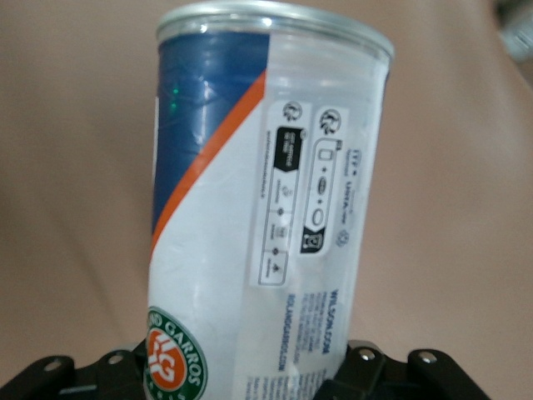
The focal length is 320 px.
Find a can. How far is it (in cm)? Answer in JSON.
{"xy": [271, 87], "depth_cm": 8.1}
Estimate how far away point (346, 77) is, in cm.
8.6
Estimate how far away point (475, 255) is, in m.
0.297
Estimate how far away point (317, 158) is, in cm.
8.7
